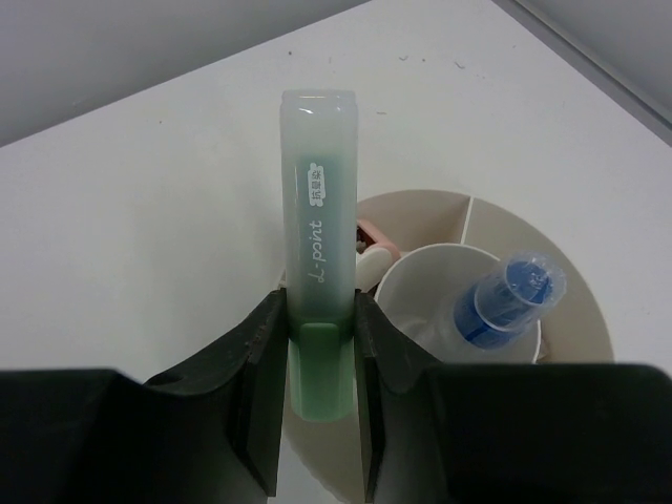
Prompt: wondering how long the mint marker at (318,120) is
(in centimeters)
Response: 11.0 centimeters.

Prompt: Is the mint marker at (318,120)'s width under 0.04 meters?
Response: Yes.

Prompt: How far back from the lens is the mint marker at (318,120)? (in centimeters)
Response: 11.5 centimeters.

